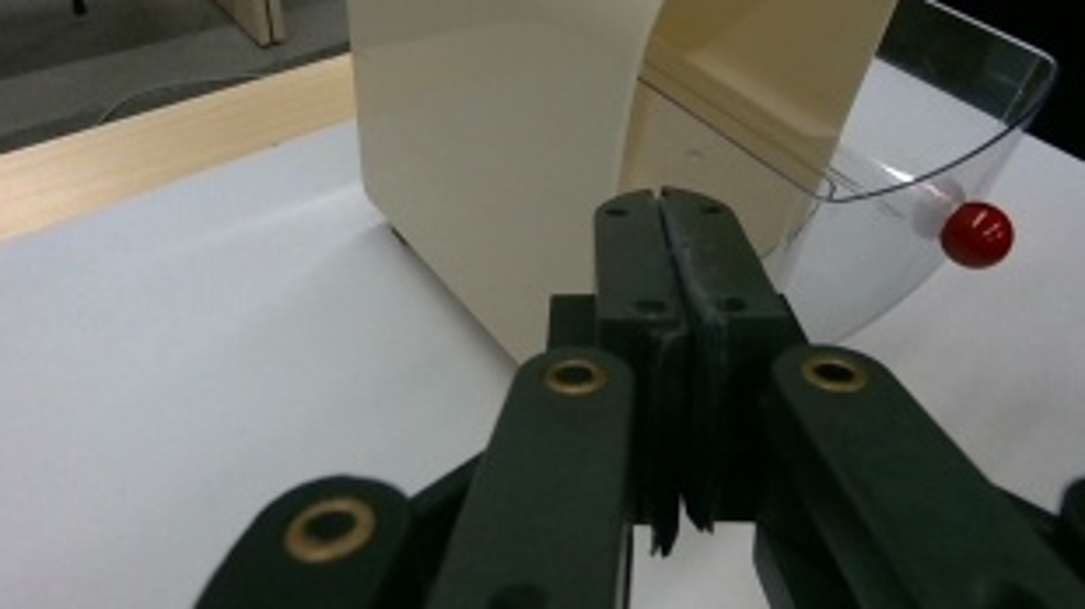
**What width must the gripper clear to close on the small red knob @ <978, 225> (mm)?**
16 millimeters.

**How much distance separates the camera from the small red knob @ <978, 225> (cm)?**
19 centimeters.

